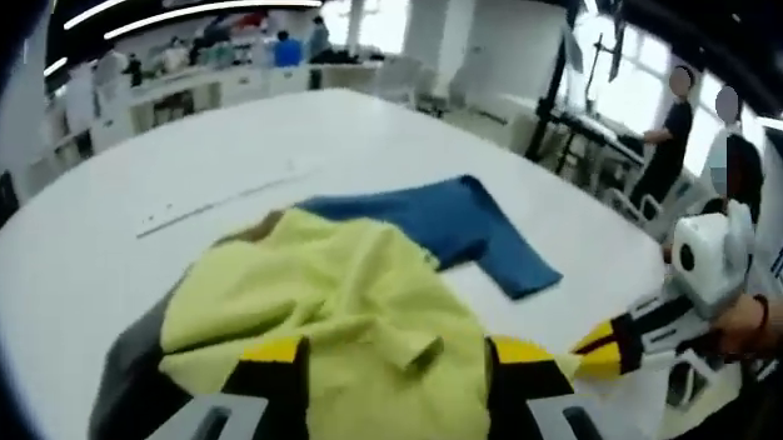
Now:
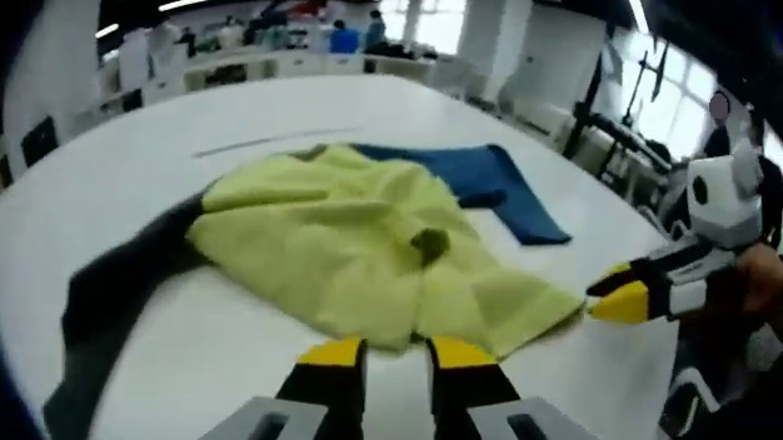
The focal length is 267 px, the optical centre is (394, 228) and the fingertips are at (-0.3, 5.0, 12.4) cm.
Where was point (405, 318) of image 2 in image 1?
[414, 437]
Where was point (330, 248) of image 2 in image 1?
[316, 381]
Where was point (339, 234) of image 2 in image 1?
[322, 361]
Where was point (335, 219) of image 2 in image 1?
[314, 343]
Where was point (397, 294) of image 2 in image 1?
[400, 419]
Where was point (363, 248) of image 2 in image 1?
[350, 374]
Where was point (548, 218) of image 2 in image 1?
[535, 259]
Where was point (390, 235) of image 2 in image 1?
[378, 353]
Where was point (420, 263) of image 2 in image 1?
[416, 372]
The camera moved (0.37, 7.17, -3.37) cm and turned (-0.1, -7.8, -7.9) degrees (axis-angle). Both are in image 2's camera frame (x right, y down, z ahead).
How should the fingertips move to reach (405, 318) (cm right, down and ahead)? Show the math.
In image 1: (414, 437)
Lens distortion: too large to triangulate
Estimated depth ≈ 15.8 cm
Right of the camera ≈ 0.7 cm
Down from the camera ≈ 5.5 cm
From the fingertips = (right, down, depth) - fingertips = (0.7, 5.5, 15.8) - (-0.3, 5.0, 12.4) = (1.0, 0.5, 3.4) cm
Between the fingers? no
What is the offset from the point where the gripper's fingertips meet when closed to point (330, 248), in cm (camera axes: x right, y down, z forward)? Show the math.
In image 1: (316, 381)
Lens distortion: too large to triangulate
Estimated depth ≈ 17.0 cm
Right of the camera = (x - centre x) * depth / focal length = (330 - 394) * 17.0 / 267 = -4.1 cm
Down from the camera = (y - centre y) * depth / focal length = (248 - 228) * 17.0 / 267 = 1.3 cm
From the fingertips = (right, down, depth) - fingertips = (-4.1, 1.3, 17.0) - (-0.3, 5.0, 12.4) = (-3.8, -3.7, 4.6) cm
Between the fingers? no
